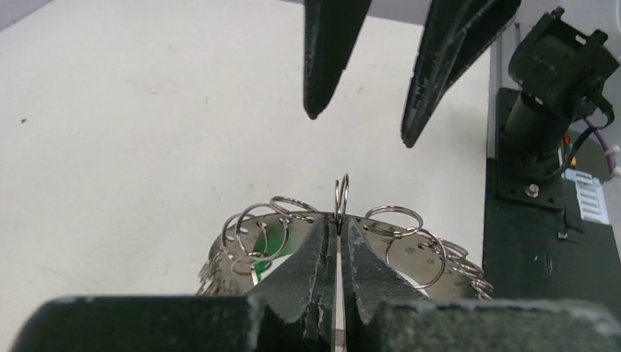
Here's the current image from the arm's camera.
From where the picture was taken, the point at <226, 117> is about 49.8 cm away.
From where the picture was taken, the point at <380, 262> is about 9.8 cm away.
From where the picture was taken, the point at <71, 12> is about 66.9 cm away.
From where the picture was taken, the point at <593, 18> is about 33.1 cm away.
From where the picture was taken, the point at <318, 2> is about 15.7 cm away.
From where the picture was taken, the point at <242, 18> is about 64.4 cm away.
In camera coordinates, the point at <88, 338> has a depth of 3.3 cm.
